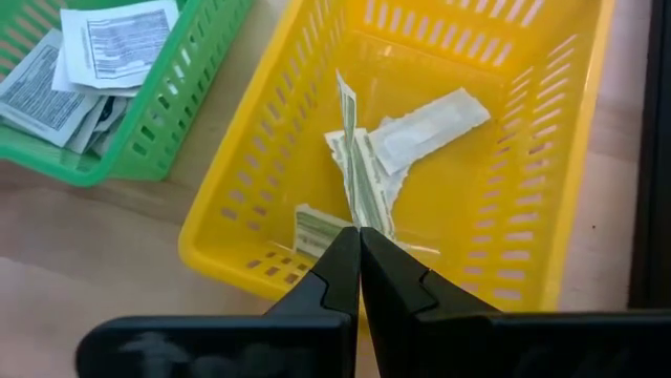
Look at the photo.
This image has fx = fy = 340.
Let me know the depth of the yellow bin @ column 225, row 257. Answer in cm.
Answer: 11.1cm
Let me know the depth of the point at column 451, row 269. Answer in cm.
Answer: 15.7cm
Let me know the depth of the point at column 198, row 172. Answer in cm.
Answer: 16.8cm
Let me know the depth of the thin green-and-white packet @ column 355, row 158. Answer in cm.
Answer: 15.8cm
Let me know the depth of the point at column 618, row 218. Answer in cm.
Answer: 16.6cm
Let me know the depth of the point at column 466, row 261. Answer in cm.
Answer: 15.3cm
